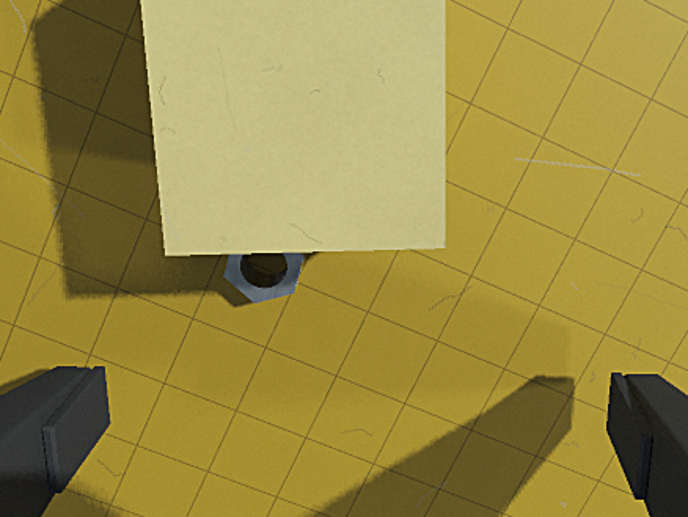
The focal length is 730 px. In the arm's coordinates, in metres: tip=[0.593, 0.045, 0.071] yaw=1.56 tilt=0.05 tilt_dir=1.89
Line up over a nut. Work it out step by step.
Nut: at (263, 282)
Going straight down, the gripper lands at: (361, 364)
Gap right in the picture ≈ -0.018 m
Gap up in the picture ≈ 0.019 m
Picture right, in the arm's axes = (cos(yaw), sin(yaw)) = (cos(1.56), sin(1.56)) = (0.011, 1.000)
Picture up, in the arm's axes = (-sin(yaw), cos(yaw)) = (-1.000, 0.011)
Move = gap right × picture right + gap up × picture up = -0.018 × (0.011, 1.000) + 0.019 × (-1.000, 0.011) = (-0.019, -0.018) m
Goal = tip + move = (0.593, 0.045) + (-0.019, -0.018) = (0.574, 0.027) m
Length of the move = √((-0.019)² + (-0.018)²) = 0.026 m
Already lined up (within 0.02 m)? 0.026 ≥ 0.02, so no
